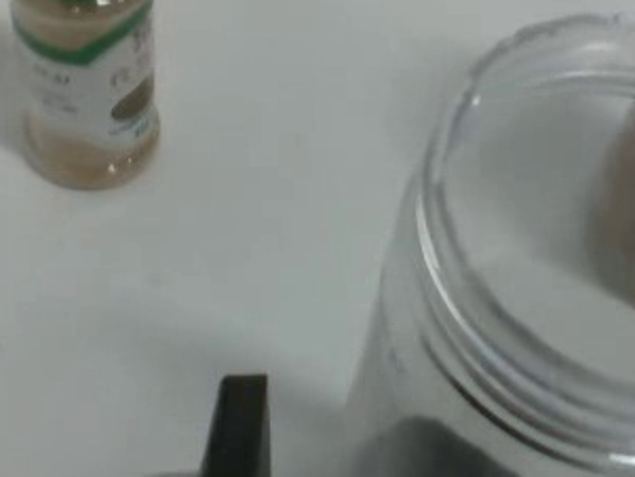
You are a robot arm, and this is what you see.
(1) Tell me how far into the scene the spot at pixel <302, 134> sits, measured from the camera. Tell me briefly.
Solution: The camera is separated from the spot at pixel <302, 134> by 38.5 centimetres.
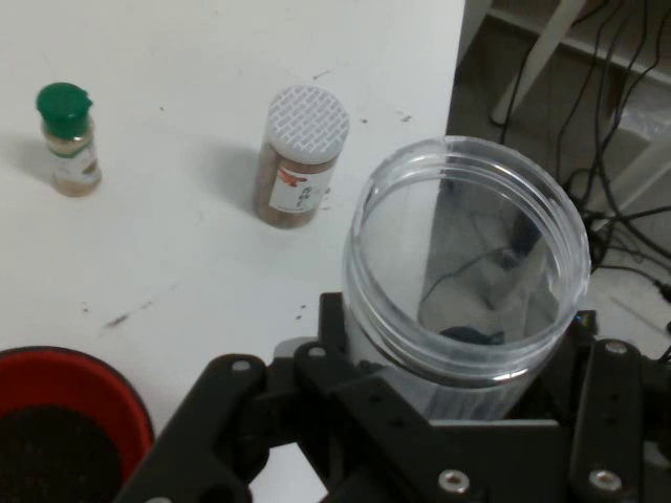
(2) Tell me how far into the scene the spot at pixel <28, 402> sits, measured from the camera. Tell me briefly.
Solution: The camera is separated from the spot at pixel <28, 402> by 43.6 centimetres.
